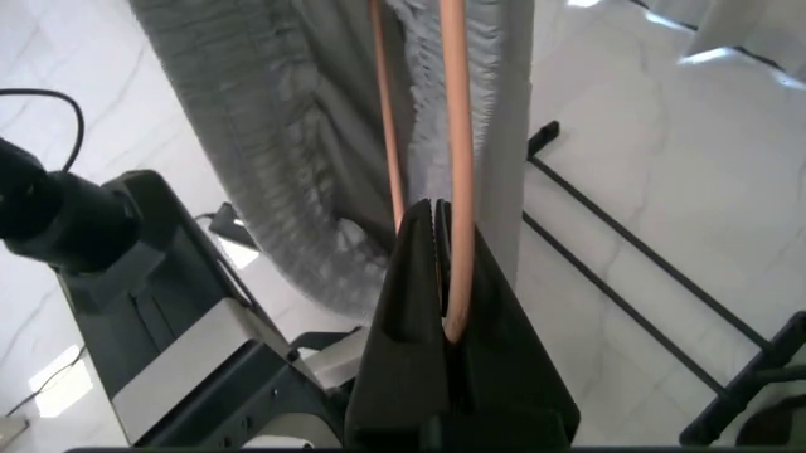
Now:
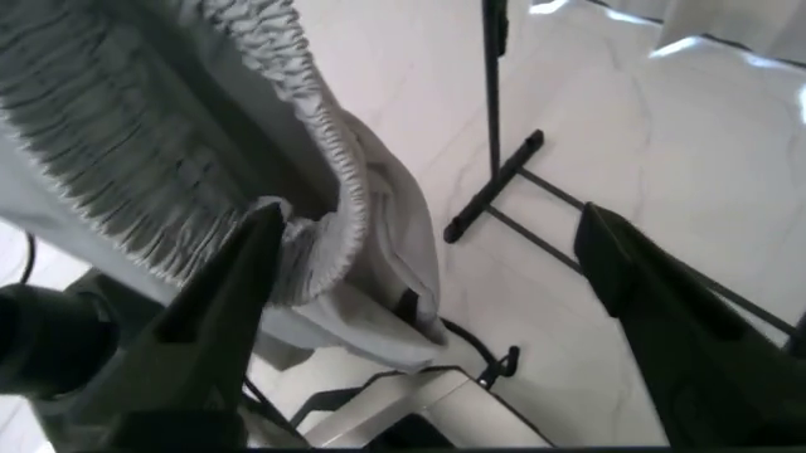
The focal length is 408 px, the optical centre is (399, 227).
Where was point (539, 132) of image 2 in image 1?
[555, 123]
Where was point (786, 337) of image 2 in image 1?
[759, 350]
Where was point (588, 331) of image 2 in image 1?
[571, 317]
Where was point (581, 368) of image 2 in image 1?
[558, 350]
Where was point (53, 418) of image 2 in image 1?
[78, 292]
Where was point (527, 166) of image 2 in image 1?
[538, 155]
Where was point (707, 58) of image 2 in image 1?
[736, 71]
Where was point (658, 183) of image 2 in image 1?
[664, 187]
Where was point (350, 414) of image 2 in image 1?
[335, 355]
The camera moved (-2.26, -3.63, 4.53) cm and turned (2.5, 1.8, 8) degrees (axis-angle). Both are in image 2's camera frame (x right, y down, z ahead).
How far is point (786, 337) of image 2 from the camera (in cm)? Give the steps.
In image 1: (759, 350)
Lens distortion: too large to triangulate
Depth ≈ 81.6 cm
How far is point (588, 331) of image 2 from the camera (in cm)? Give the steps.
In image 1: (571, 317)
Lens distortion: small
Without the rotation = (571, 317) rotated by (-2.5, -1.8, -8) degrees = (570, 311)
Parallax in y = 311 − 331 = -20 px
Pixels from centre = 311 − 227 = 84 px
Depth = (focal length × move down − pixels from centre × move ahead) / parallax = (408 × (-3.63) − 84 × 4.53) / (-20) = (-1481.04 − 380.52) / (-20) = -1861.56 / (-20) = 93.1 cm
